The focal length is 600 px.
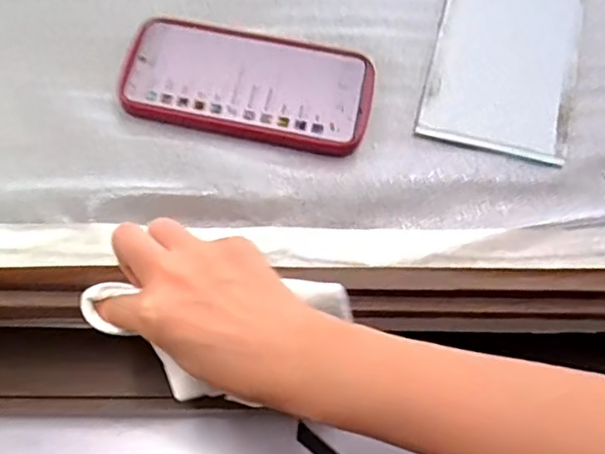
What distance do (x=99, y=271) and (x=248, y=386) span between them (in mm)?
127

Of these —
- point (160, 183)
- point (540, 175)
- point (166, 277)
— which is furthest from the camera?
point (540, 175)

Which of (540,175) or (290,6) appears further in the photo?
(290,6)

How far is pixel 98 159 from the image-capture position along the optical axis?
384 millimetres

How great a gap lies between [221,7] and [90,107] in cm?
13.3

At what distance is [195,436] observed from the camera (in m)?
0.551

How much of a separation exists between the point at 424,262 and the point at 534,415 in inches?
5.66

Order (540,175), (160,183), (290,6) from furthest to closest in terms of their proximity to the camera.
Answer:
(290,6)
(540,175)
(160,183)

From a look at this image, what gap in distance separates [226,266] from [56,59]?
0.231 m

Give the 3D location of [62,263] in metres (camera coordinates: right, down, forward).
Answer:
(-0.150, 0.022, 0.355)

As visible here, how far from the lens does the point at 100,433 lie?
0.530 metres

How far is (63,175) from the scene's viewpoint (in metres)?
0.375

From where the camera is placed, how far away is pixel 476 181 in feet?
1.395

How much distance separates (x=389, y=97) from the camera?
0.446 meters

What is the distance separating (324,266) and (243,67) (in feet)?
0.496

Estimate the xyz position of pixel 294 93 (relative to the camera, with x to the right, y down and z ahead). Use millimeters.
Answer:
(-9, -90, 425)

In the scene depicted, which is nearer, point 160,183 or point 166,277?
point 166,277

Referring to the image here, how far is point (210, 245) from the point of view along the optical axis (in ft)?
1.053

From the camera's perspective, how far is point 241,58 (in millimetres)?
428

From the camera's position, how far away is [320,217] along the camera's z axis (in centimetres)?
38.9

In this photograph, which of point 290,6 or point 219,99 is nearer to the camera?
point 219,99

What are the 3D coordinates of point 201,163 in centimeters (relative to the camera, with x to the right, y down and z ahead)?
(-6.8, -4.1, 39.1)

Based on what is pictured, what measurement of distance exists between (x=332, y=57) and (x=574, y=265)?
20.6 cm
